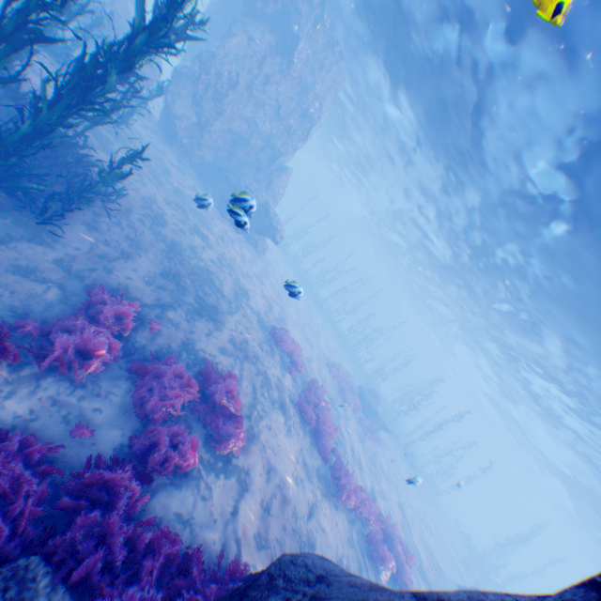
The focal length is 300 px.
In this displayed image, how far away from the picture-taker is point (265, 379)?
11328 millimetres

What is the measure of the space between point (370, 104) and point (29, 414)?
79.5 feet

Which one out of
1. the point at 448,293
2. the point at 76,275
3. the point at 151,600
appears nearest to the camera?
the point at 151,600

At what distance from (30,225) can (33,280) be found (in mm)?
1617

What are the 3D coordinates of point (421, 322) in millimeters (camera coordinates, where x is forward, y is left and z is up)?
(56562, -22713, -4154)

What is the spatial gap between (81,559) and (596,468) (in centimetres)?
3245

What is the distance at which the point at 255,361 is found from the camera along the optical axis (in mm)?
11570

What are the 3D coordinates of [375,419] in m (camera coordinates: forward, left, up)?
(24.72, -6.14, -9.77)

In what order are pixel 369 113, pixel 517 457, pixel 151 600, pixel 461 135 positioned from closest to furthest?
pixel 151 600 < pixel 461 135 < pixel 369 113 < pixel 517 457

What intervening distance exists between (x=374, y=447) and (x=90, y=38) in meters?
26.1

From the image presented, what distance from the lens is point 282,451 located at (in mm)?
9352

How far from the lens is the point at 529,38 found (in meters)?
8.74

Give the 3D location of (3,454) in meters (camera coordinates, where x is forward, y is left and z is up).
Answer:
(4.01, 3.97, -2.06)

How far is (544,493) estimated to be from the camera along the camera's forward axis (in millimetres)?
45969

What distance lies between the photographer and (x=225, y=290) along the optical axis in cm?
1316

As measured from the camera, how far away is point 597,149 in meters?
8.84

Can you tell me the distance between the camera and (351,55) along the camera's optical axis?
19297mm

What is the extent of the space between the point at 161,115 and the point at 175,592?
22.4 metres

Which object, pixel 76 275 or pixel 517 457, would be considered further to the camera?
pixel 517 457

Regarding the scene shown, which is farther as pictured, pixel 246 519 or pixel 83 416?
pixel 246 519

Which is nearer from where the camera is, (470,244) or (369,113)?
(470,244)

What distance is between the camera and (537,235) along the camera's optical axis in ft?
43.8

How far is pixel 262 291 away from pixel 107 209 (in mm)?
10033
